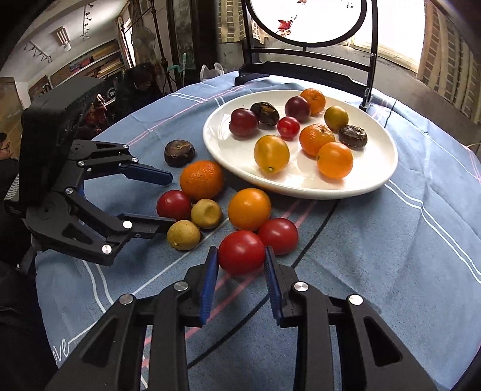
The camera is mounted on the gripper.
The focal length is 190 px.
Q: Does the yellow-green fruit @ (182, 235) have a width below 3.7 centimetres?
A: yes
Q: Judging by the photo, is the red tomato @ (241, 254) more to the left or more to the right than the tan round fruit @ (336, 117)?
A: left
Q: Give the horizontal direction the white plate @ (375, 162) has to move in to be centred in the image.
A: left
